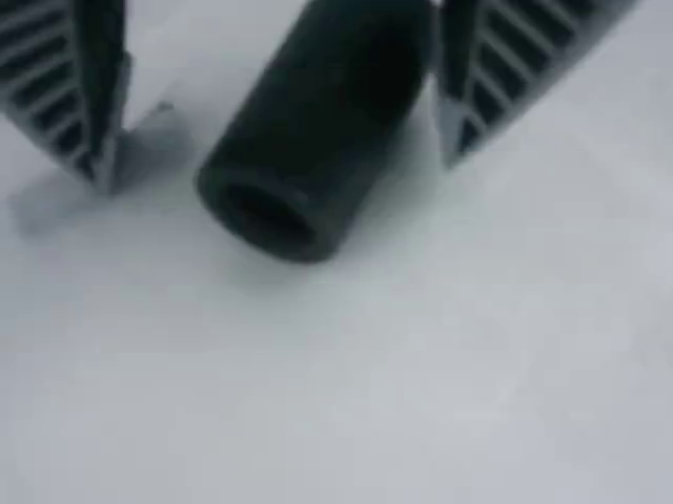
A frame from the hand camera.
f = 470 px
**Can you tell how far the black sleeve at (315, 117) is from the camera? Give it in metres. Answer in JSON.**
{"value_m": 0.09}

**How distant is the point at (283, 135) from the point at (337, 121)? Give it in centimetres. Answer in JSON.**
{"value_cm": 1}

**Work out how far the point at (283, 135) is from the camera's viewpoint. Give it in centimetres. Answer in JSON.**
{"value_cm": 9}

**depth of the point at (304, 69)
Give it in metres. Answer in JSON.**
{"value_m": 0.09}

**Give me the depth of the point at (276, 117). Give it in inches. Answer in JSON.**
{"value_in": 4}

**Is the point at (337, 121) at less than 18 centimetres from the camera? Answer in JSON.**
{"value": true}

